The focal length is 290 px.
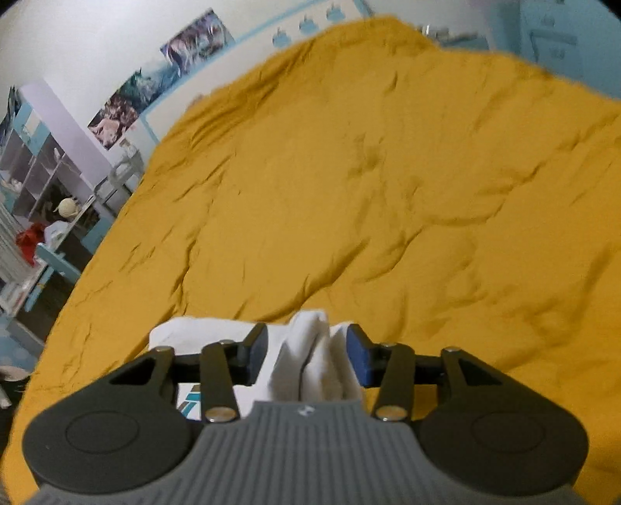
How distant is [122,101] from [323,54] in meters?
1.585

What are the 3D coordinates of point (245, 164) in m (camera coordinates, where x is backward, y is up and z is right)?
(-0.756, 0.270, -0.182)

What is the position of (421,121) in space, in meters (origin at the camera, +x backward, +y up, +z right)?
(-0.383, 0.213, 0.167)

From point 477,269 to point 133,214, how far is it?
55.90 inches

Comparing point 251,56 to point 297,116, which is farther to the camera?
point 251,56

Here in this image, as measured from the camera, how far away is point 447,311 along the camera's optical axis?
180 millimetres

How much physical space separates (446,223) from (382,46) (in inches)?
46.79

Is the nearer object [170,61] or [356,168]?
[356,168]

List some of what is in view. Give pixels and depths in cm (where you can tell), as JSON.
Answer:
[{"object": "desk", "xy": [43, 202]}, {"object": "shirt", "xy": [311, 361]}, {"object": "mustard bedspread", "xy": [369, 175], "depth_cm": 34.9}]

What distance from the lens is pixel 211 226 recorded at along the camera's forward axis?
1.808ft

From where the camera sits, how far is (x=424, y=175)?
0.292 m

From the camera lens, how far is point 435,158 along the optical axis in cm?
30.1

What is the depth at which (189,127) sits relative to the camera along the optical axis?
55.01 inches

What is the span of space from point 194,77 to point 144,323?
1.817 meters

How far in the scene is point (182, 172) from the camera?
1206mm

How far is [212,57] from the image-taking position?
4.794 ft

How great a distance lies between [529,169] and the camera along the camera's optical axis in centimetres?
21.2

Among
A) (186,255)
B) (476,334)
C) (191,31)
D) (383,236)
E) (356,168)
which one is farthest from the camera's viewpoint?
(191,31)
